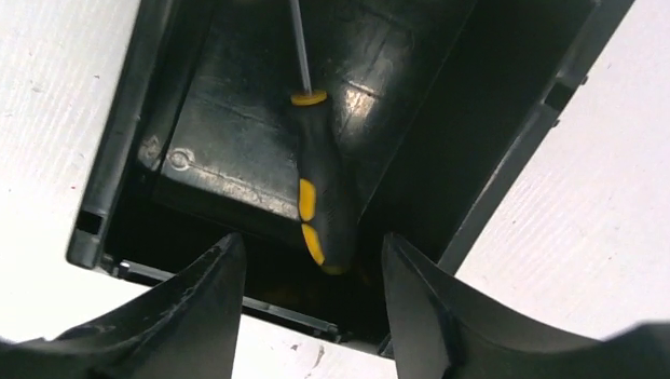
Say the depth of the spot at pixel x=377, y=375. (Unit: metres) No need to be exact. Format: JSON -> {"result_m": 0.28}
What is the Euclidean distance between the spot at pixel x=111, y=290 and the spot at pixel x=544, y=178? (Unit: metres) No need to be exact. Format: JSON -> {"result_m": 0.23}
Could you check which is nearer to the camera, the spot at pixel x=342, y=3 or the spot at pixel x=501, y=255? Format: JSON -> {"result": "spot at pixel x=342, y=3"}
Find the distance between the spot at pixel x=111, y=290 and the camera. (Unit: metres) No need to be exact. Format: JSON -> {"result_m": 0.24}
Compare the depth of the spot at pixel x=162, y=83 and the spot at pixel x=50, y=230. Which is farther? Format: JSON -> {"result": "spot at pixel x=50, y=230"}
